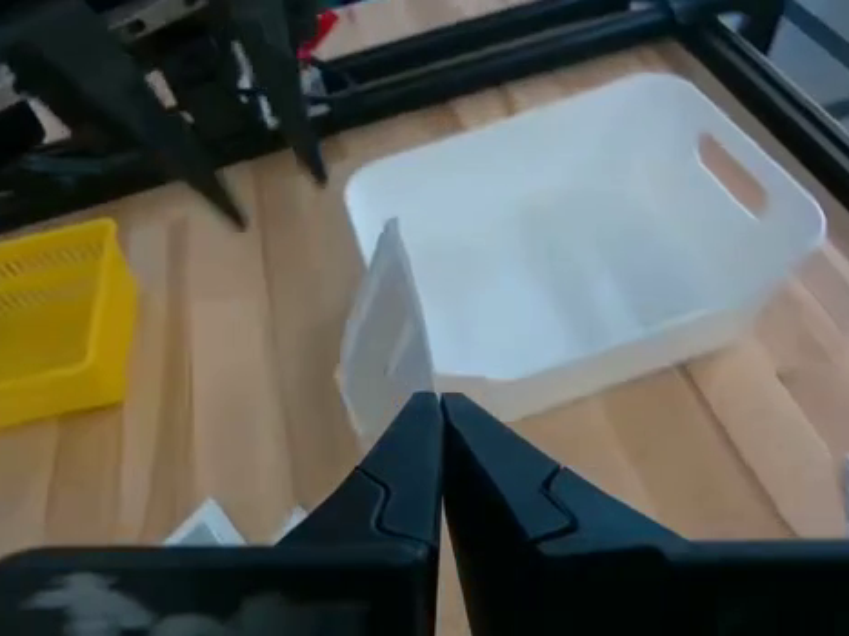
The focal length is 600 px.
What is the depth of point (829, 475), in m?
0.269
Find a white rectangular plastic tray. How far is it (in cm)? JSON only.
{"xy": [577, 262], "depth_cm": 35.2}
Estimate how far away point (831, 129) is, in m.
0.361
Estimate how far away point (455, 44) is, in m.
0.484
